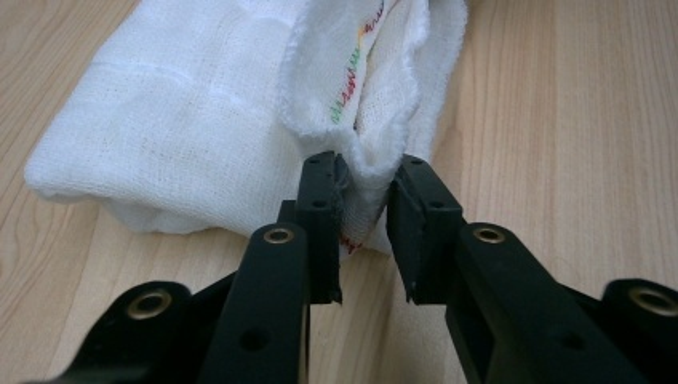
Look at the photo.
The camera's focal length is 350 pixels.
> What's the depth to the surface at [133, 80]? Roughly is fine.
Roughly 12 cm.
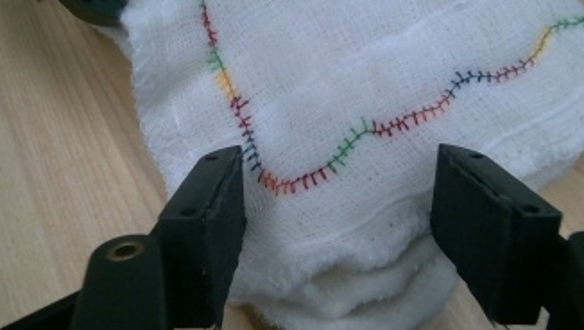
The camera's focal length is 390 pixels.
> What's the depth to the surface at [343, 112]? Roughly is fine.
Roughly 11 cm.
